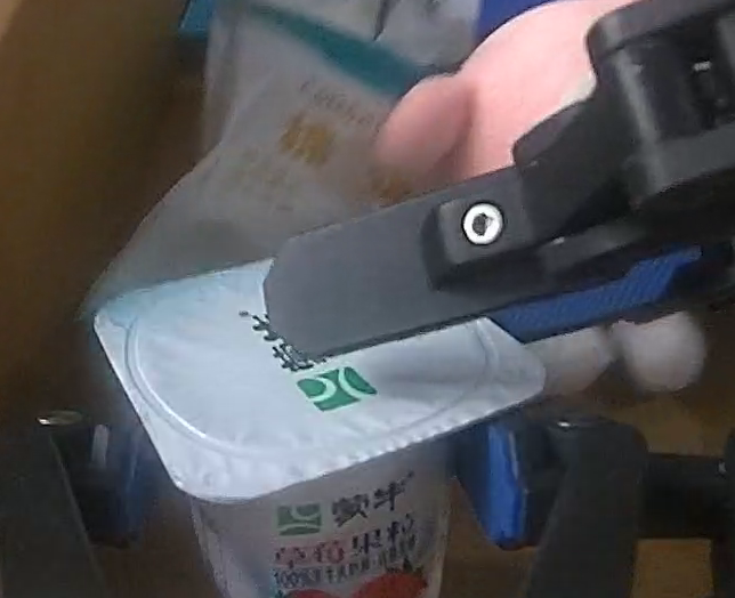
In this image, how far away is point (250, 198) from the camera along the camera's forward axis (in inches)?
9.05

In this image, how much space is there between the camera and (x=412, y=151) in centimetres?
22.2

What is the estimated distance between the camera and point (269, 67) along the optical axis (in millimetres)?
254

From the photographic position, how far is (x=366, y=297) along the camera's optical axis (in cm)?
12.3

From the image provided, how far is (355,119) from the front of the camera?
0.834ft

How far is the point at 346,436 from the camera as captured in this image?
0.12 metres

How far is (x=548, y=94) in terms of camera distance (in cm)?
21.0

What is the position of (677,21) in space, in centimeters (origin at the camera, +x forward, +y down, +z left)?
(9.3, -3.2, -3.7)

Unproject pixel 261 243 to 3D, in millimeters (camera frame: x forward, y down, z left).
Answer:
(223, -14, 28)

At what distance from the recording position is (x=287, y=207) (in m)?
0.23

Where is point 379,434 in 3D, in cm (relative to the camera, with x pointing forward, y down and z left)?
(12.0, 1.9, -0.2)

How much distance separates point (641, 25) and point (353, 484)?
0.235 feet

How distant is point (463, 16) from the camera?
27.6cm
